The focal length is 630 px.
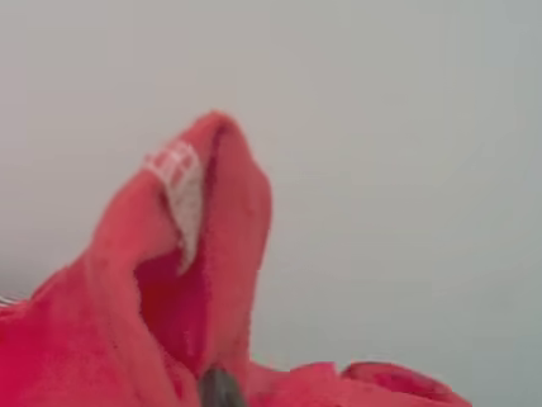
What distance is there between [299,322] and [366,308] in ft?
0.151

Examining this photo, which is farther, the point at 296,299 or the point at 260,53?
the point at 296,299

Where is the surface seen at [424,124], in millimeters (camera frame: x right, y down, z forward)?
(76, -38, 340)

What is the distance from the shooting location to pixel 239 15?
323 millimetres

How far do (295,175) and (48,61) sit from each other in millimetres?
149

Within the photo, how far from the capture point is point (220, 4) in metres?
0.321

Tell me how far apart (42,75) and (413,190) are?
0.214 meters

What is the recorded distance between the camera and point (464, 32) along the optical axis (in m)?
0.314

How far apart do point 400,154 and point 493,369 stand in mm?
173

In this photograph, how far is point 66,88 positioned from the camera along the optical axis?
354 mm

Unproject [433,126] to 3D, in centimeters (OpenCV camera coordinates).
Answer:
(8.0, -3.7, 34.0)

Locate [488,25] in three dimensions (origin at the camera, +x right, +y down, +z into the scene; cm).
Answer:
(9.5, -7.7, 31.2)

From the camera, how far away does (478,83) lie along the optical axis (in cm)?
32.6

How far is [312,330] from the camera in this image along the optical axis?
424 millimetres

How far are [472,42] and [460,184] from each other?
7.4 centimetres

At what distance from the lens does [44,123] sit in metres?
0.366

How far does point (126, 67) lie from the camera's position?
0.343 meters

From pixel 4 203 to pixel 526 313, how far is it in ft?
1.109

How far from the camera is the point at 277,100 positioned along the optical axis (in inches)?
13.50
